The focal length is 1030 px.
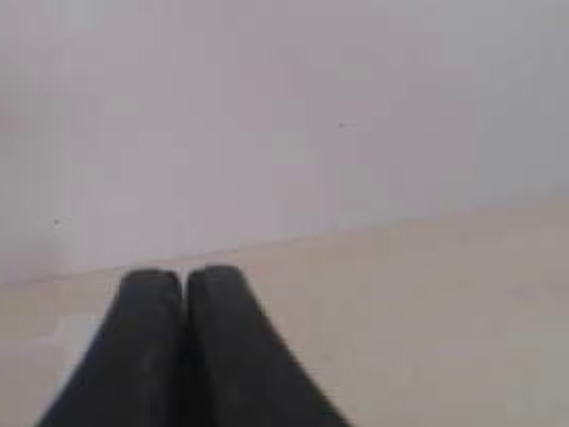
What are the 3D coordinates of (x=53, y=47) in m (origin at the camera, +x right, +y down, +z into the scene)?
(-0.150, -0.107, 0.656)

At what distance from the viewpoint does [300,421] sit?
0.287ft

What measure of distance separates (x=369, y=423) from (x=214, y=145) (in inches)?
9.16

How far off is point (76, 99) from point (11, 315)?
14.8 centimetres

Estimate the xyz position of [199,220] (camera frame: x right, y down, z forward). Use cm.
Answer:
(-5.8, 0.5, 72.0)

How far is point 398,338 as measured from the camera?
0.61 metres

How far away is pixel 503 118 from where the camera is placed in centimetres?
71.3

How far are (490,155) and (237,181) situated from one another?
0.565 feet

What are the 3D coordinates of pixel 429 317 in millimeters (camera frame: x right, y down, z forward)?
(83, 58, 626)

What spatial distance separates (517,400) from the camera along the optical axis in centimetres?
54.7

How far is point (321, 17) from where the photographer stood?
0.67m

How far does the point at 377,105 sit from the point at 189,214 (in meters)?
0.15

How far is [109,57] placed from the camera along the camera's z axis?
66.3cm

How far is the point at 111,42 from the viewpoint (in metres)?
0.66

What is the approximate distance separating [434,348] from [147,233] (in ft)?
0.73

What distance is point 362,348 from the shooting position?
603 mm

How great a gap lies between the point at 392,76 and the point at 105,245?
0.751 ft

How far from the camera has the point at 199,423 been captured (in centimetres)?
10.1
